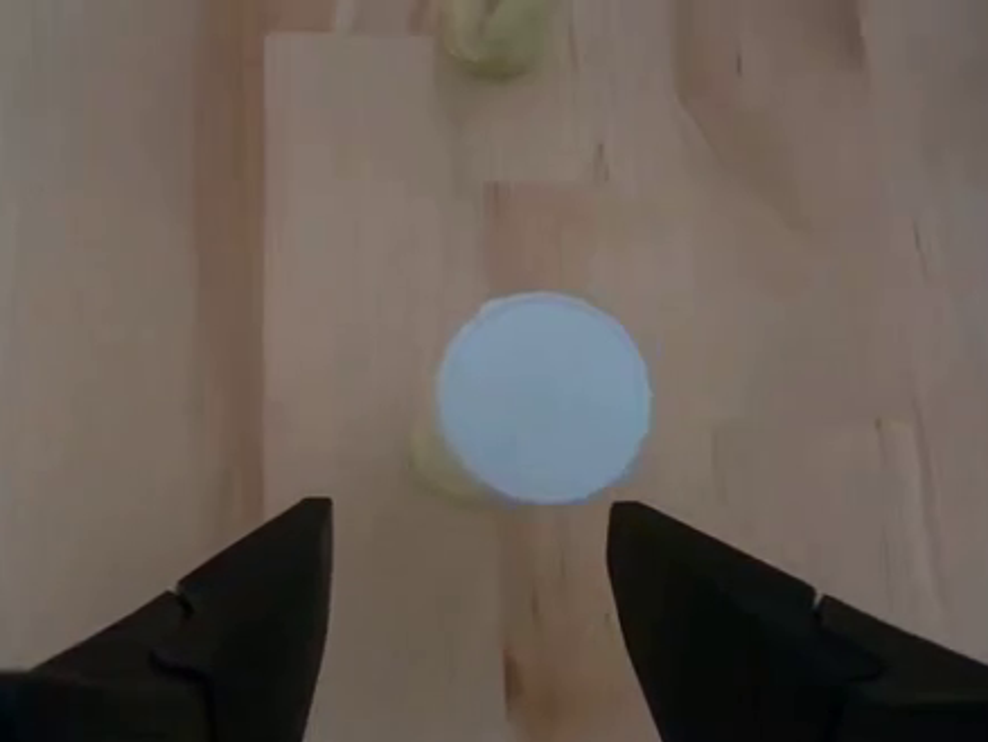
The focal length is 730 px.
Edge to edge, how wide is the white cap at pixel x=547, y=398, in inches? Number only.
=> 1.0
